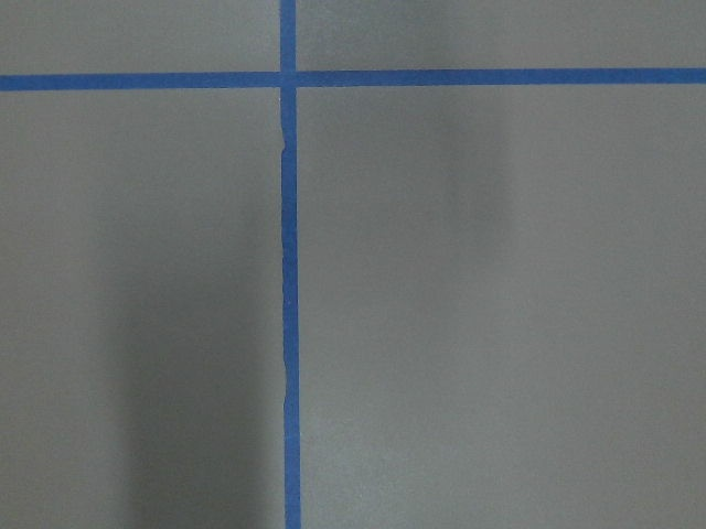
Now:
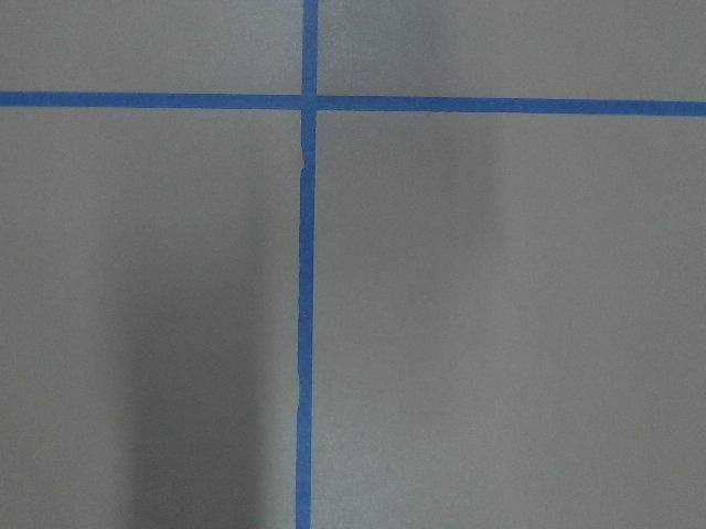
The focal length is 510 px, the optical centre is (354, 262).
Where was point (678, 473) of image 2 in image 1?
[683, 459]
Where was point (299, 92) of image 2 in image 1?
[277, 68]
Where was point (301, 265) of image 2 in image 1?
[285, 250]
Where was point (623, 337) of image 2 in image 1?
[624, 320]
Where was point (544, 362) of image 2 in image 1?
[541, 346]
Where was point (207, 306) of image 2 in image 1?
[189, 296]
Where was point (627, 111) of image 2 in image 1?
[627, 80]
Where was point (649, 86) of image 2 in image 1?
[651, 52]
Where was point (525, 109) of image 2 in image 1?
[518, 80]
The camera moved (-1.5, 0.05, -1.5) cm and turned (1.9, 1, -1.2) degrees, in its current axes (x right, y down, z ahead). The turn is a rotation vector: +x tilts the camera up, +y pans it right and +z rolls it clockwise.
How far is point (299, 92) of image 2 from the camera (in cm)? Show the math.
Match in image 1: (277, 68)
Lens distortion: small
Without the rotation = (277, 68) rotated by (-1.9, -1, 1.2) degrees = (273, 85)
Disparity in x = 273 - 299 = -26 px
Pixels from centre = 273 - 354 = -81 px
Depth = (focal length * move right - pixels from centre * move ahead) / disparity = (510 * (-1.5) - (-81) * (-1.5)) / (-26) = (-765 - 121.5) / (-26) = -886.5 / (-26) = 34.1 cm
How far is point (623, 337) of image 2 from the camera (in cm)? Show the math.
Match in image 1: (624, 320)
Lens distortion: small
Without the rotation = (624, 320) rotated by (-1.9, -1, 1.2) degrees = (612, 342)
Disparity in x = 612 - 623 = -11 px
Pixels from centre = 612 - 354 = 258 px
Depth = (focal length * move right - pixels from centre * move ahead) / disparity = (510 * (-1.5) - 258 * (-1.5)) / (-11) = (-765 - (-387)) / (-11) = -378 / (-11) = 34.4 cm
